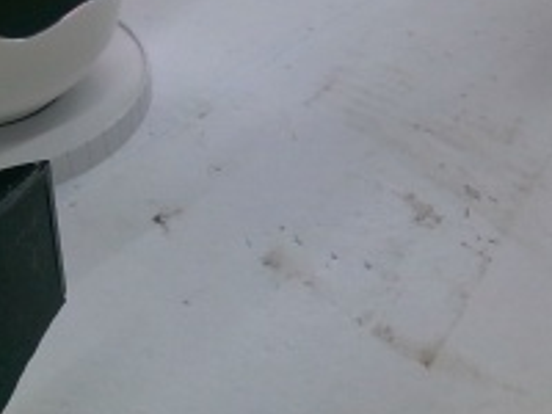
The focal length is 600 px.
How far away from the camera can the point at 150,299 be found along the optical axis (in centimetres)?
22.6

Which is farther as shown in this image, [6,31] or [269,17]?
[269,17]

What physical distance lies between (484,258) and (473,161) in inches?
2.60

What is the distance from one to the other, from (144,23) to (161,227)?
17.3 centimetres

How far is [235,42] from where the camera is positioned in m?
0.364

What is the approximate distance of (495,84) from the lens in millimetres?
359

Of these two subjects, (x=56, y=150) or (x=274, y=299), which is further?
(x=56, y=150)

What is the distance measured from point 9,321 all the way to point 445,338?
0.589ft

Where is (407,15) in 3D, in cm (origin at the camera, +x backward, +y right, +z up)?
(-41.2, 9.1, 13.3)

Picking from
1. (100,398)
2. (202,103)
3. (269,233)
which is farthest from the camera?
(202,103)

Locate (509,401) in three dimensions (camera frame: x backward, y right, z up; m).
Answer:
(-0.212, 0.081, -0.068)

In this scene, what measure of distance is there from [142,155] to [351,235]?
0.345 feet

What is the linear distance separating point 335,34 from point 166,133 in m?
0.147

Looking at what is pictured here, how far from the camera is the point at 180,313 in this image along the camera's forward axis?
0.732ft

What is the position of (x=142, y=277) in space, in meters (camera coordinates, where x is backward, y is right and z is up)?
(-0.233, -0.052, -0.027)

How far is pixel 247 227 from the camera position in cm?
25.7

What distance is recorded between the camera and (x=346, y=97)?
334mm

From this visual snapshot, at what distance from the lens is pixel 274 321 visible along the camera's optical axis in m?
0.225

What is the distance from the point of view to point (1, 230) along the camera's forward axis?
8.1 cm

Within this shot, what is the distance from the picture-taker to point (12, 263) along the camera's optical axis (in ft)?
0.277

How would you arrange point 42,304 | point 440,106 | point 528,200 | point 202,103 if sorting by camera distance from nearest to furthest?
point 42,304, point 528,200, point 202,103, point 440,106

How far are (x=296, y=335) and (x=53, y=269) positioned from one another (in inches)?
5.37

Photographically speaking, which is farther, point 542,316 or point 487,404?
point 542,316
